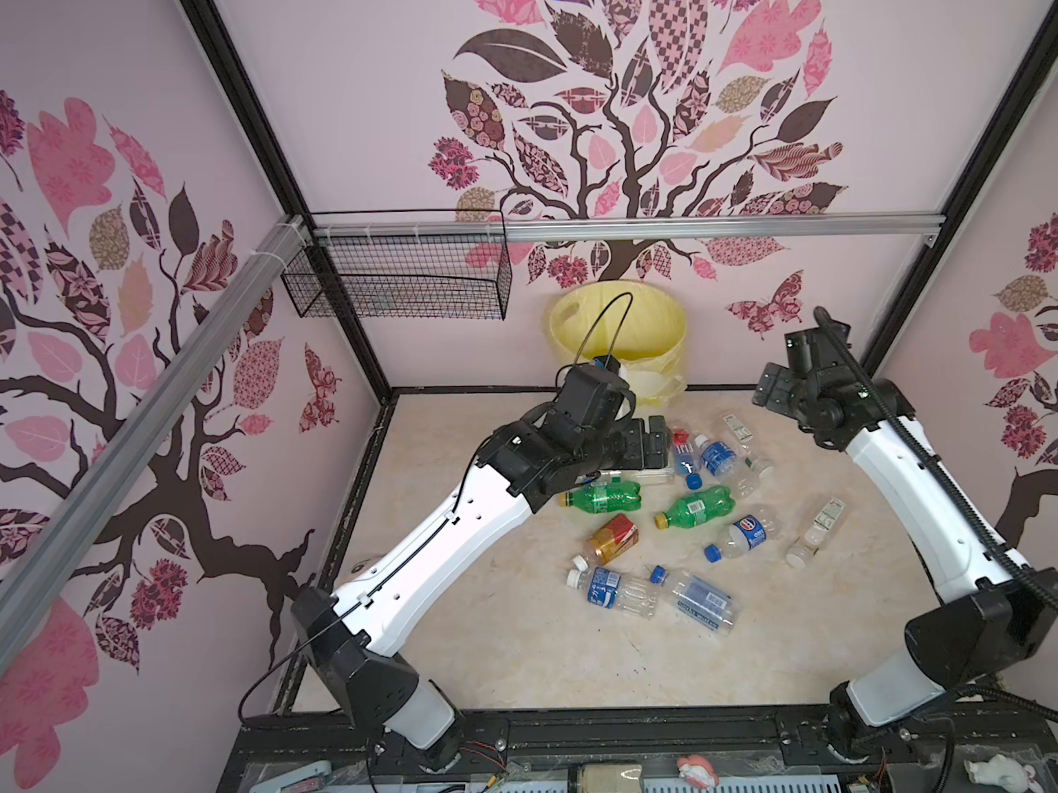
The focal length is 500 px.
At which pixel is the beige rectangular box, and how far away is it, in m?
(599, 782), 0.690 m
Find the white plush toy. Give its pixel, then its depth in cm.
(1004, 773), 70.5 cm
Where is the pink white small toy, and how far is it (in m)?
(697, 769), 0.684 m
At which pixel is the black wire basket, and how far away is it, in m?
(448, 254), 0.943 m
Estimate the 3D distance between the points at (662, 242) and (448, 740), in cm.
91.6
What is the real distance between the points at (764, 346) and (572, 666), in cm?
82.5
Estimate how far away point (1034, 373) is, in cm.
77.7
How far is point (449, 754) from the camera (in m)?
0.666
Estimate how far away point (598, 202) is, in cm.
92.9
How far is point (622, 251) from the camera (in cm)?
101.0
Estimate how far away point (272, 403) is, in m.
0.849
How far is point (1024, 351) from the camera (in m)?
0.794
